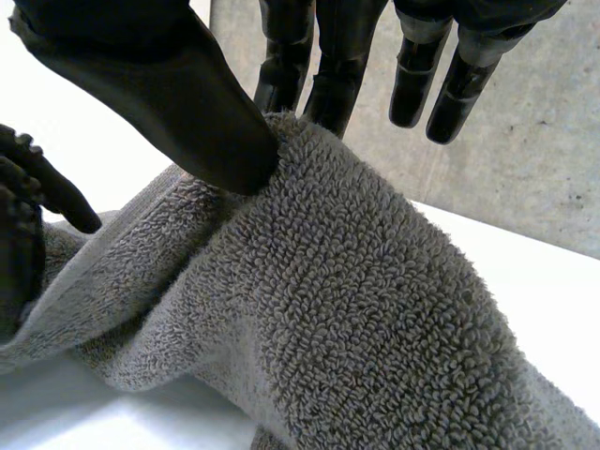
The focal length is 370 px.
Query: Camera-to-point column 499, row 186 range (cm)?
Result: about 57.9cm
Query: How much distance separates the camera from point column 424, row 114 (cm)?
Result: about 62.3cm
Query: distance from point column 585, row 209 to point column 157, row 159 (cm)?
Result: about 66.8cm
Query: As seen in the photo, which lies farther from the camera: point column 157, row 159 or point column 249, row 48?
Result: point column 249, row 48
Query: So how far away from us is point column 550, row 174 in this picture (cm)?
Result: about 53.7cm
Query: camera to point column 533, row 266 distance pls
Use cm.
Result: about 46.8cm
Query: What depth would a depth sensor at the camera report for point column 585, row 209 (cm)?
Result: about 52.1cm
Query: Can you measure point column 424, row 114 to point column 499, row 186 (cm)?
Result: about 16.8cm
